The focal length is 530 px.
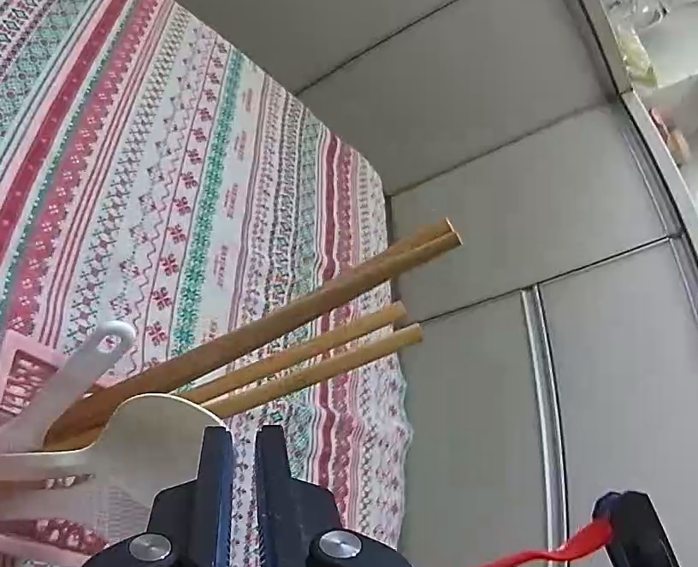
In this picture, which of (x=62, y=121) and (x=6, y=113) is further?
(x=62, y=121)

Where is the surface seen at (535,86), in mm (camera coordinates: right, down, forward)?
(433, -434, 1071)

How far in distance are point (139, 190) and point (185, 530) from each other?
0.337 metres

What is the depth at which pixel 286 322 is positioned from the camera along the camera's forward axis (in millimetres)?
158

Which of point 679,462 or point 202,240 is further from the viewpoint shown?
point 679,462

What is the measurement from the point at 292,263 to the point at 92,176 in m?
0.218

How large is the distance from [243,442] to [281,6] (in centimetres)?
83.5

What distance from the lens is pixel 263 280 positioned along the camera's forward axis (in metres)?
0.460

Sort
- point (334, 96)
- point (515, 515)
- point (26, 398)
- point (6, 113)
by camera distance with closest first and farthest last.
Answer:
point (26, 398) < point (6, 113) < point (515, 515) < point (334, 96)

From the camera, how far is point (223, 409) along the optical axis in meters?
0.196

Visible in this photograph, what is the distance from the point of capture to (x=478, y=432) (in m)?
0.970

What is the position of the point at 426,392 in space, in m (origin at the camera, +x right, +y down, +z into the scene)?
(0.167, 0.224, 1.084)

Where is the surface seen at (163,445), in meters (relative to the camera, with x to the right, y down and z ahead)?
(-0.059, 0.053, 0.158)

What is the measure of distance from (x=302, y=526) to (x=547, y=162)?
1.189 metres

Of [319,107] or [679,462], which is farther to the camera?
[319,107]

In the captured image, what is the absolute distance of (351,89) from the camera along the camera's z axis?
108.4 centimetres

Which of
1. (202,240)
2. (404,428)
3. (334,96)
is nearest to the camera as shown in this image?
(202,240)

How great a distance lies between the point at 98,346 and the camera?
166 mm

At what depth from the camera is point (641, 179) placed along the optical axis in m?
0.963

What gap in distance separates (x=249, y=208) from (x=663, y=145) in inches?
35.94

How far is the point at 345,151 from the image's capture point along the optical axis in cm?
67.0

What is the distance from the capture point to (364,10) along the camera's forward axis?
0.915 meters

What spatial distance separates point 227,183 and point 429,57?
72.9cm
